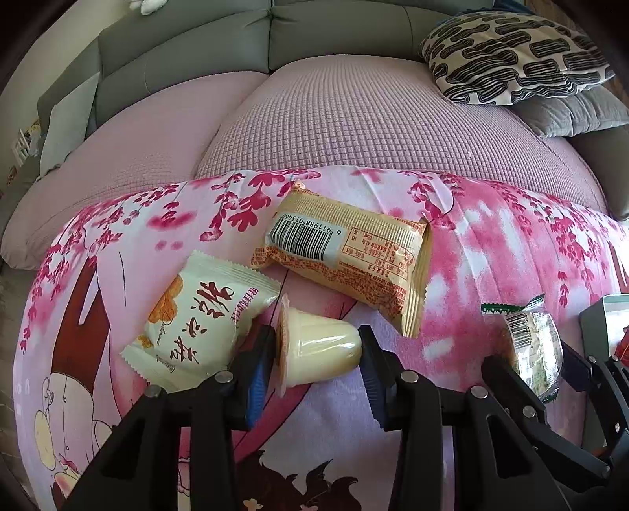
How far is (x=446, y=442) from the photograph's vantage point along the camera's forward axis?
0.287 ft

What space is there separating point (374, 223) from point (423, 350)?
0.072 metres

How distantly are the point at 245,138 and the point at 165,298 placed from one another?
0.700 ft

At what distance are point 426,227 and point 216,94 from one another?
52.9 cm

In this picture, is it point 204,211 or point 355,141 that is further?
point 355,141

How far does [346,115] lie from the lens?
9.14 inches

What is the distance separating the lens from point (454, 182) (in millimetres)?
173

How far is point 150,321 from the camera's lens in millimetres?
110

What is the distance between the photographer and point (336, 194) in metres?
0.170

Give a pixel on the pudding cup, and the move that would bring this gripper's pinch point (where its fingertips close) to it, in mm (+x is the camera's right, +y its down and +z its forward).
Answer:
(320, 350), offset (3, -2, -34)

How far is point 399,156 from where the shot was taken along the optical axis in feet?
0.668

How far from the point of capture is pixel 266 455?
0.094 m

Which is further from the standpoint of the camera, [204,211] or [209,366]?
[204,211]

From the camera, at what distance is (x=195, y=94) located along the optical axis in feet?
1.310

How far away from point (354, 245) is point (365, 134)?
0.175 meters

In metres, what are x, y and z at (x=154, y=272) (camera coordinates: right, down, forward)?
(-0.114, 0.001, 0.146)

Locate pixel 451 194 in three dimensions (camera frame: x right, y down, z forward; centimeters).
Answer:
(11.0, -6.1, 16.4)

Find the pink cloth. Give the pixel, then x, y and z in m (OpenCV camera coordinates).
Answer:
[491, 252], at (0.127, -0.013, 0.137)

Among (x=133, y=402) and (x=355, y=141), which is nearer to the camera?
(x=133, y=402)
